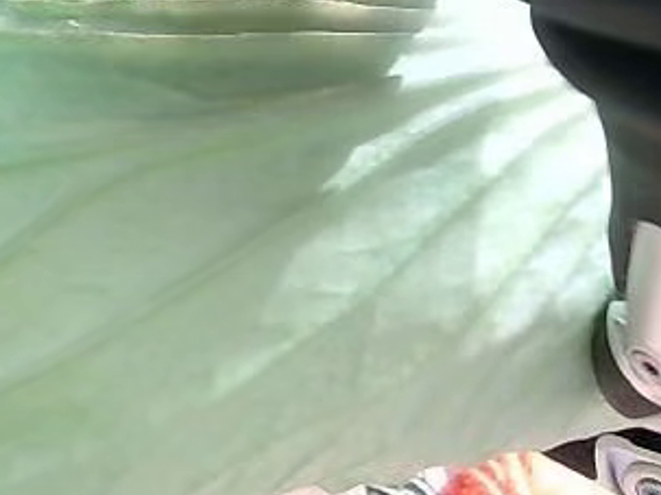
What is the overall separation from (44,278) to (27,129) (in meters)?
0.020

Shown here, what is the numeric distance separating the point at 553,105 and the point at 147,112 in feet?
0.222

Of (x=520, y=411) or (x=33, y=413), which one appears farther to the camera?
(x=520, y=411)

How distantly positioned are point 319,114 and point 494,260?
0.110ft

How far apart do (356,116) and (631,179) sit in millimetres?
41

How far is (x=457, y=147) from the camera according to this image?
0.355 ft

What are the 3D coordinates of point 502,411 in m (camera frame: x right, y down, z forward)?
(0.026, 0.025, 0.111)

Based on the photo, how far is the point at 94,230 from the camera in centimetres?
8.4

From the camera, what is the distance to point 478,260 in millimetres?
103

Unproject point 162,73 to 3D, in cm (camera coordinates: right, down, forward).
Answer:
(-2.4, -2.5, 9.5)

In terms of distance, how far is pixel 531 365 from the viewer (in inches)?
4.25

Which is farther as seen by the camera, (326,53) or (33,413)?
(326,53)

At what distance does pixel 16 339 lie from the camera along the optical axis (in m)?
0.078

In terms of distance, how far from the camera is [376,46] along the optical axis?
111 mm

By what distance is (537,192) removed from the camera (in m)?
0.109

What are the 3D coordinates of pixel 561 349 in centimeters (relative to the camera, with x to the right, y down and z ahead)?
(3.4, 1.5, 10.9)

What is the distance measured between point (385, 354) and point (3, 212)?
0.054 meters

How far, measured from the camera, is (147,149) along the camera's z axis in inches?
3.51

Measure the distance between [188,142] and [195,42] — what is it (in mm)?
18

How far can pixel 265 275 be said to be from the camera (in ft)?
0.300
